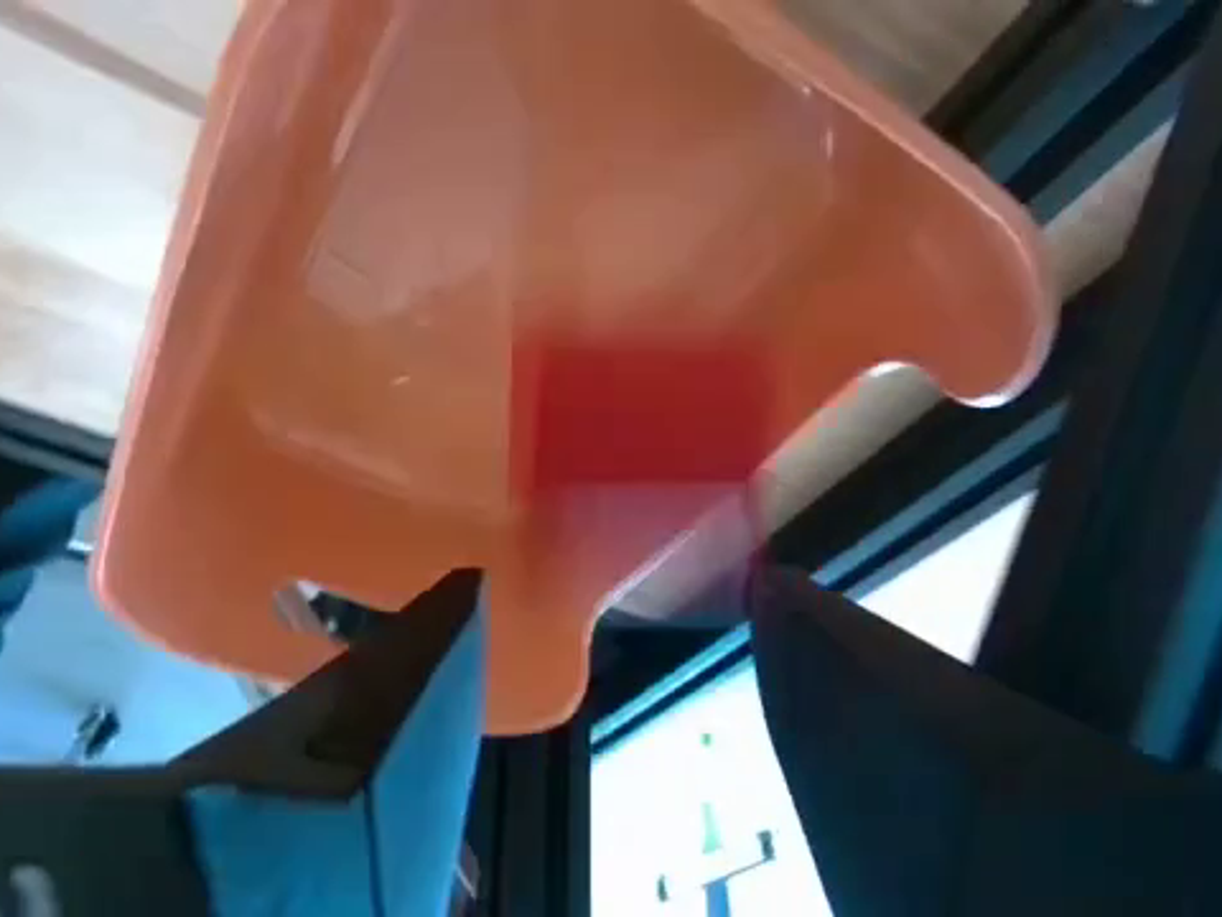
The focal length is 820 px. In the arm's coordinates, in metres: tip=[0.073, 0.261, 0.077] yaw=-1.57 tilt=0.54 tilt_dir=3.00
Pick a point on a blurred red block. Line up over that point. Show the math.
Blurred red block: pixel (647, 419)
Going straight down, the gripper lands at: (631, 255)
Error right in the image ≈ 0.006 m
Error up in the image ≈ -0.037 m
Image right, in the arm's axes = (cos(yaw), sin(yaw)) = (cos(-1.57), sin(-1.57)) = (0.001, -1.000)
Image up, in the arm's axes = (-sin(yaw), cos(yaw)) = (1.000, 0.001)
Move = error right * image right + error up * image up = 0.006 * (0.001, -1.000) + (-0.037) * (1.000, 0.001) = (-0.037, -0.006) m
Goal = tip + move = (0.073, 0.261) + (-0.037, -0.006) = (0.036, 0.255) m
Distance to move = sqrt((-0.037)^2 + (-0.006)^2) = 0.037 m
Lined up to begin with (within 0.02 m)? 0.037 >= 0.02, so no
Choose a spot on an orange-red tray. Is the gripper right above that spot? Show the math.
Orange-red tray: pixel (355, 304)
Going straight down, the gripper lands at: (631, 255)
Error right in the image ≈ -0.055 m
Error up in the image ≈ -0.012 m
Image right, in the arm's axes = (cos(yaw), sin(yaw)) = (cos(-1.57), sin(-1.57)) = (0.001, -1.000)
Image up, in the arm's axes = (-sin(yaw), cos(yaw)) = (1.000, 0.001)
Move = error right * image right + error up * image up = -0.055 * (0.001, -1.000) + (-0.012) * (1.000, 0.001) = (-0.012, 0.055) m
Goal = tip + move = (0.073, 0.261) + (-0.012, 0.055) = (0.061, 0.316) m
Distance to move = sqrt((-0.012)^2 + 0.055^2) = 0.056 m
Lined up (within 0.02 m)? 0.056 >= 0.02, so no
